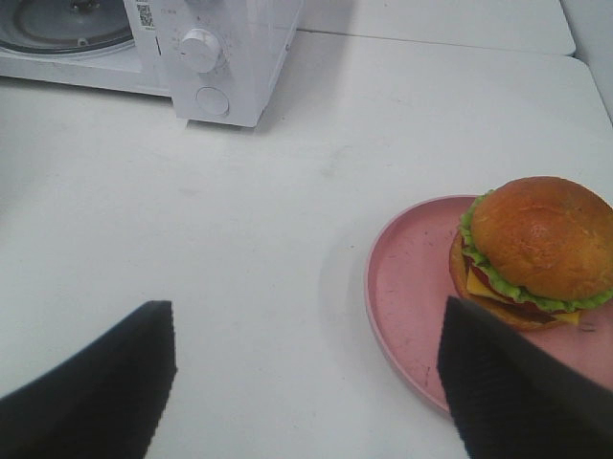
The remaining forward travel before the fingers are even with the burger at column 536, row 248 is 19.1 centimetres.
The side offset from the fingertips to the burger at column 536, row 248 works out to 16.0 centimetres right.
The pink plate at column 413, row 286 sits 30.6 centimetres from the gripper's fingertips.
